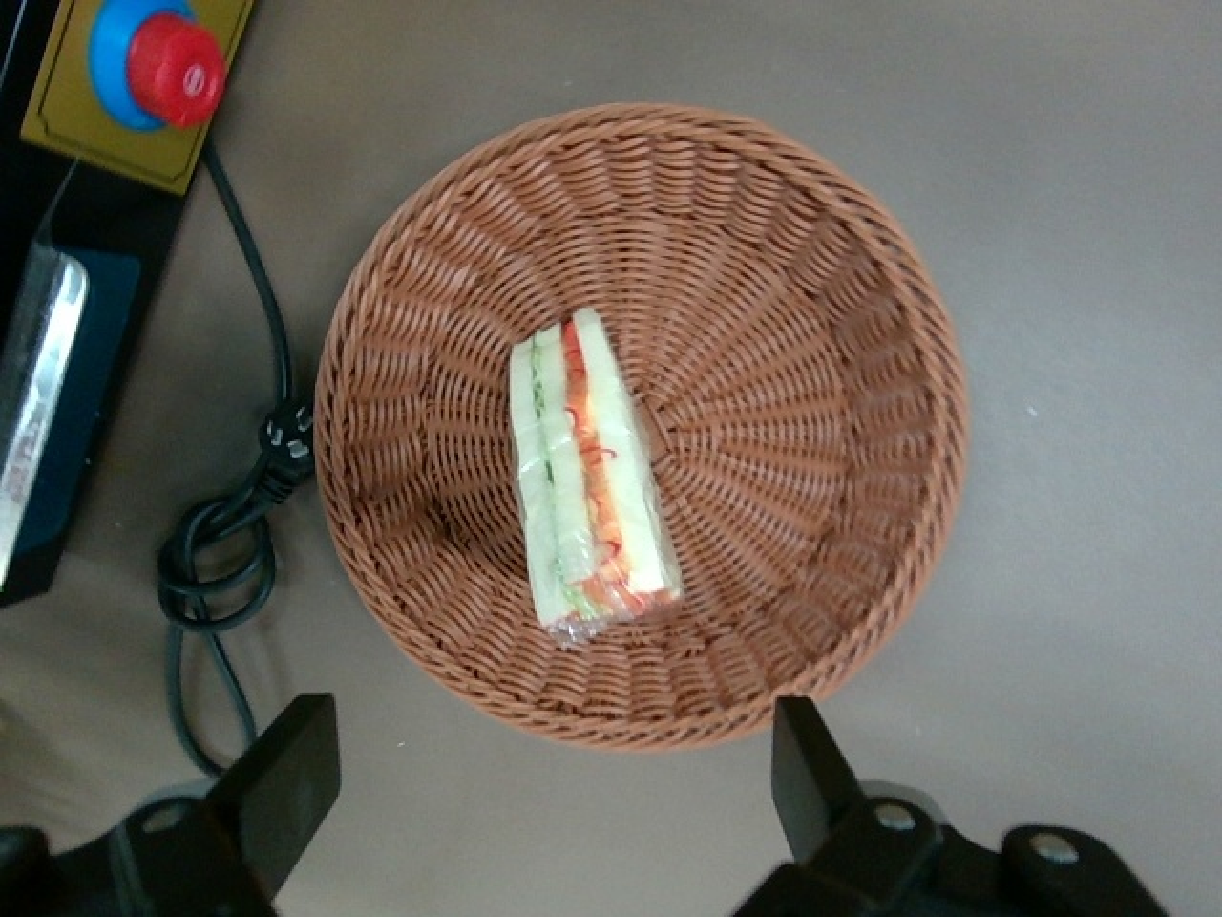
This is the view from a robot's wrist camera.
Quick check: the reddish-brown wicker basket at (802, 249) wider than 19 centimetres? yes
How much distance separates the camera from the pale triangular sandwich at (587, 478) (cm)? ~28.9 centimetres
